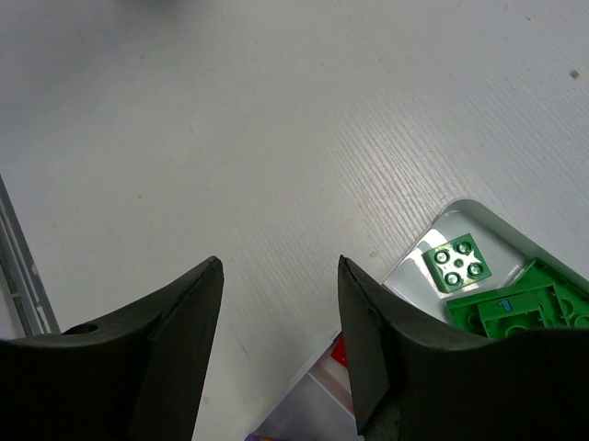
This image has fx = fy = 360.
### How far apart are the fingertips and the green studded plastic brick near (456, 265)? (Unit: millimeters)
approx 158 millimetres

